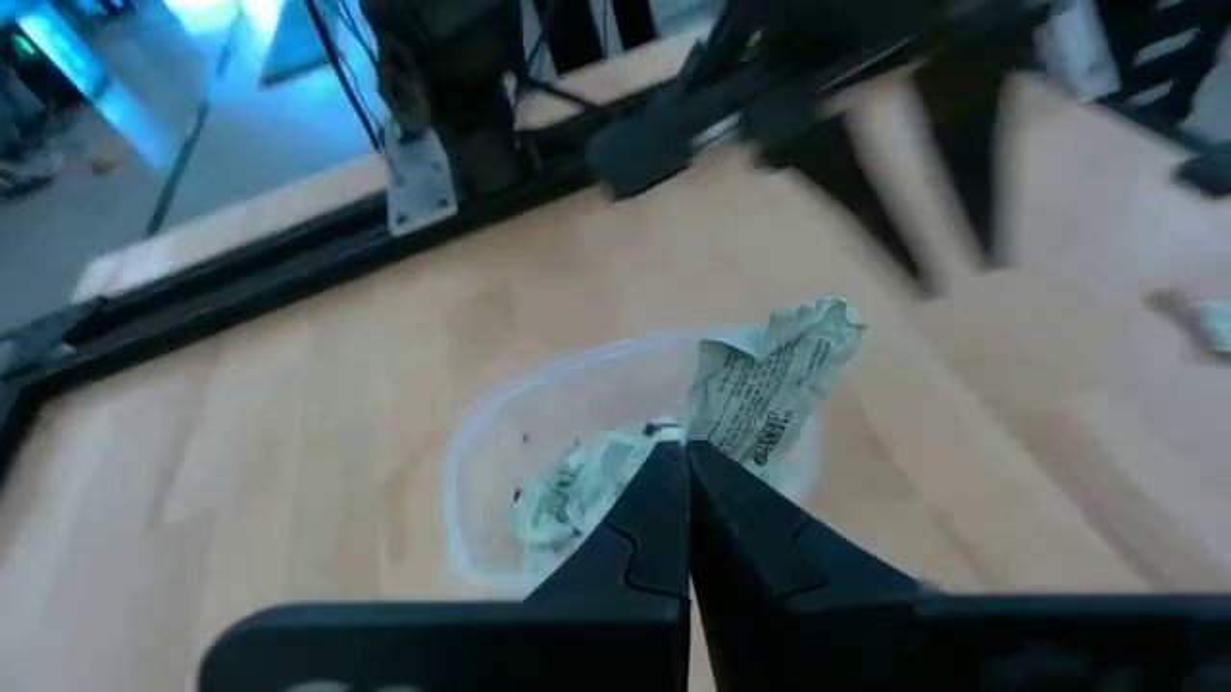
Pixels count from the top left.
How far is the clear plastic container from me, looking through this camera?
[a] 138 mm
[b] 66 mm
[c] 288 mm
[c] 288 mm
